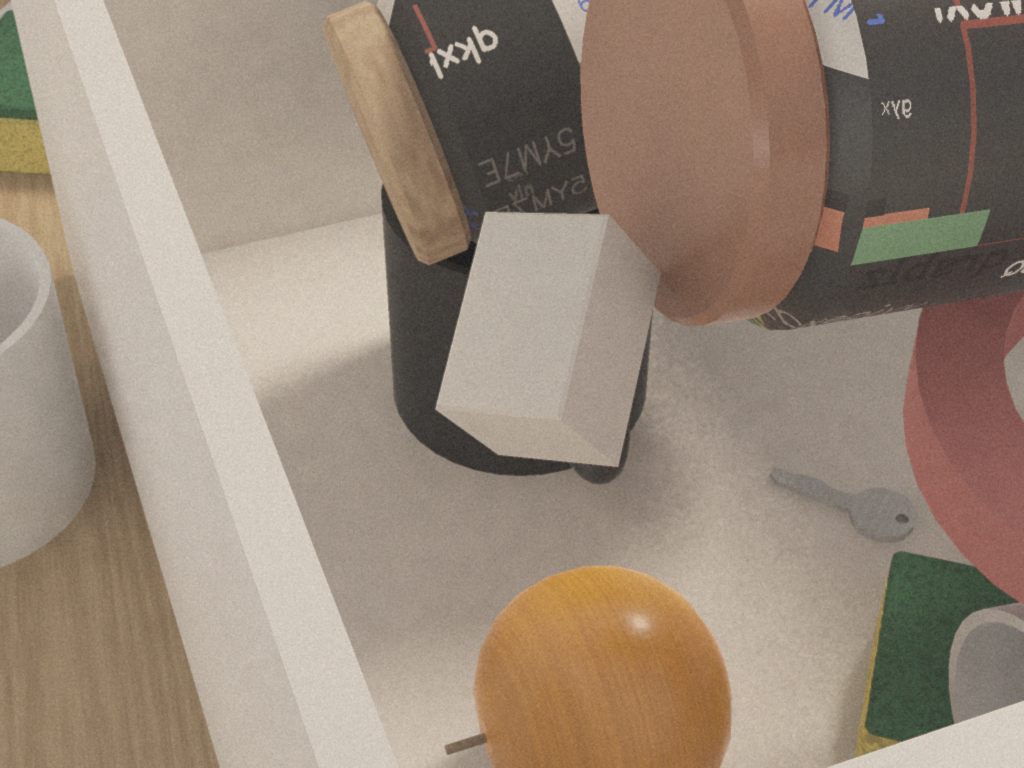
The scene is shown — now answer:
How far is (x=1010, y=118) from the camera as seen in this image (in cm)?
29.8

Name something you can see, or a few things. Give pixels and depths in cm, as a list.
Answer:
- block (550, 337): 30.4 cm

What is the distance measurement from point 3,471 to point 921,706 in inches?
10.10

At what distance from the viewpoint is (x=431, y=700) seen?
0.46 meters

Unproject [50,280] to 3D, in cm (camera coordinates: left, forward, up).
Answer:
(12.9, 47.5, 2.9)

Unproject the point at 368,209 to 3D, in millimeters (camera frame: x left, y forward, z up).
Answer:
(52, 611, 63)

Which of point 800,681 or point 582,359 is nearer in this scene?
point 582,359

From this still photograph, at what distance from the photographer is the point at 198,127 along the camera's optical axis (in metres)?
0.56

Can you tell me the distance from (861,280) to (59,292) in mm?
356

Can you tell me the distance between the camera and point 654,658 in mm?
392

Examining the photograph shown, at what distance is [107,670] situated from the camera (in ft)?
1.54

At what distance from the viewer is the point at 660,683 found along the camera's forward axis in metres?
0.39

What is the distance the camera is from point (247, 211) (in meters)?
0.59

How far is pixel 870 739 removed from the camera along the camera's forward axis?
420 millimetres

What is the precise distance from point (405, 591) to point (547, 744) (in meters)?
0.11

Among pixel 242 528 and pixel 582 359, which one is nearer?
pixel 242 528

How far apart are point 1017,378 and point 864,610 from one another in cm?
11.6

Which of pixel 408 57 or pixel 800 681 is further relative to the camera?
pixel 800 681
